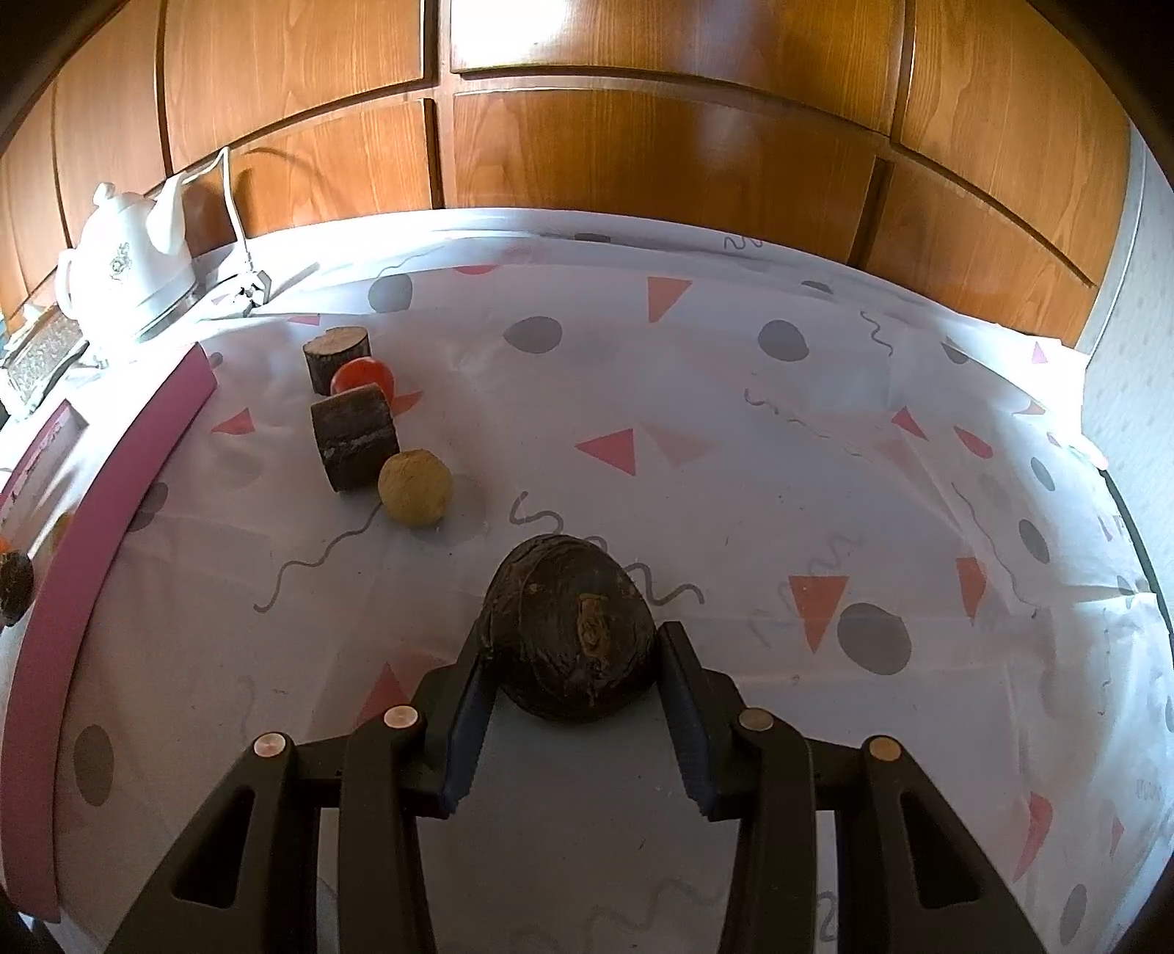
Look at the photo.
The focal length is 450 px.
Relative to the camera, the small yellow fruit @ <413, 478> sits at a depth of 135 mm.
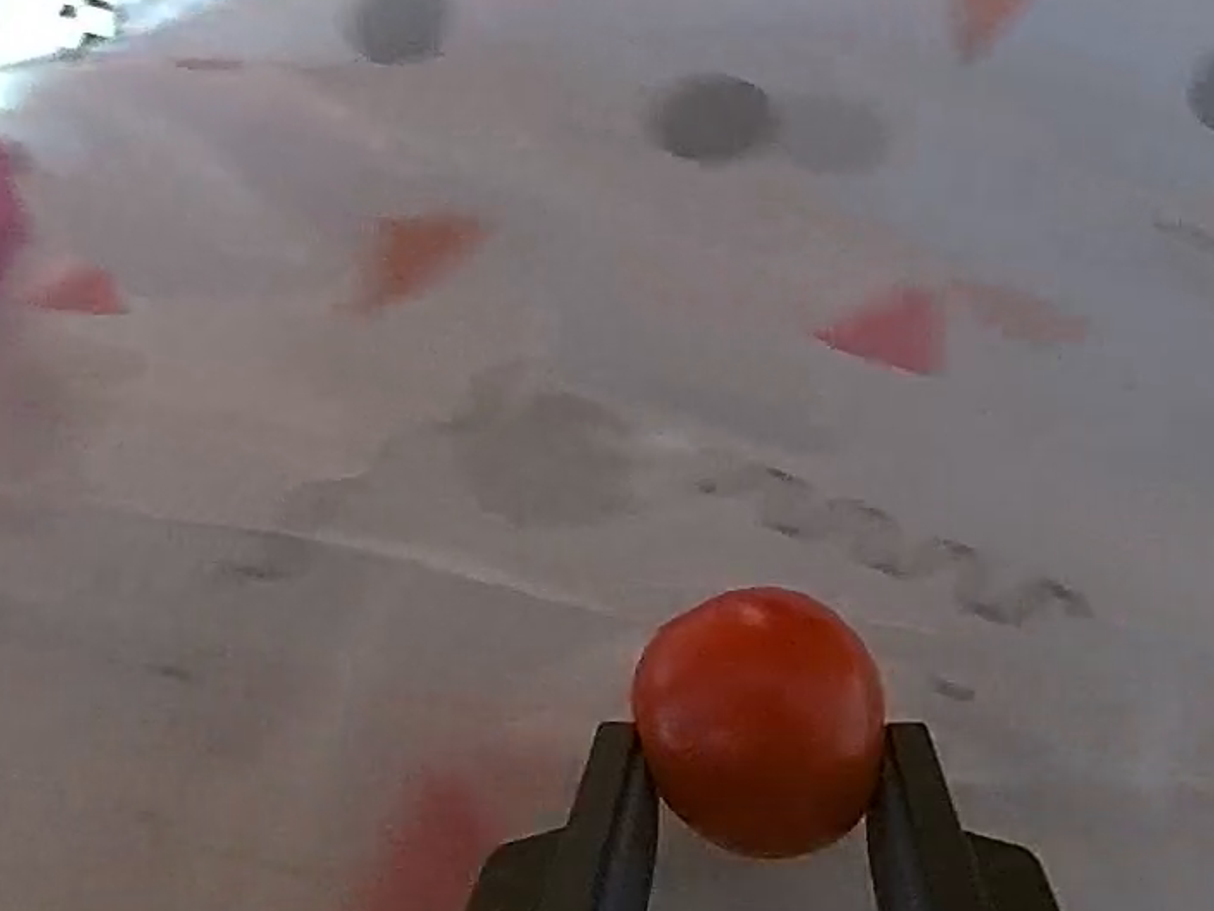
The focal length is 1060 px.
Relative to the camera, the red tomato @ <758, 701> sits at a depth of 110 mm.
